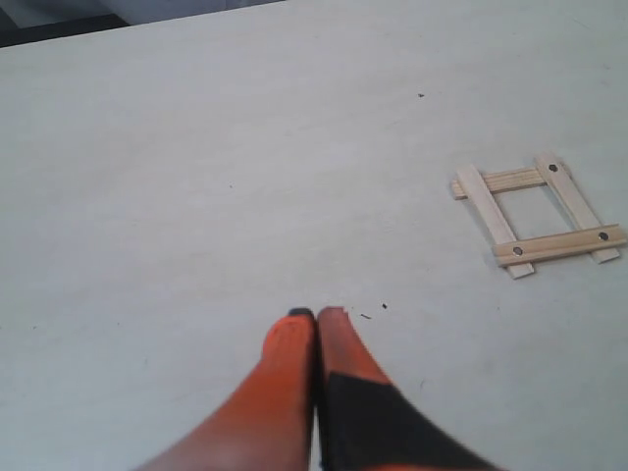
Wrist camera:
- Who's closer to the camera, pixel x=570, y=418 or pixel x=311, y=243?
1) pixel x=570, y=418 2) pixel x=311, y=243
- 1) pixel x=570, y=418
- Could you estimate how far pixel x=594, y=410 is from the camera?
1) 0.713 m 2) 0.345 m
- 2) 0.345 m
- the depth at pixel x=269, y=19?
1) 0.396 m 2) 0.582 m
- 2) 0.582 m
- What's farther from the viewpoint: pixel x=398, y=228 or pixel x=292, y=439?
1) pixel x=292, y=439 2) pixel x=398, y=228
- 2) pixel x=398, y=228
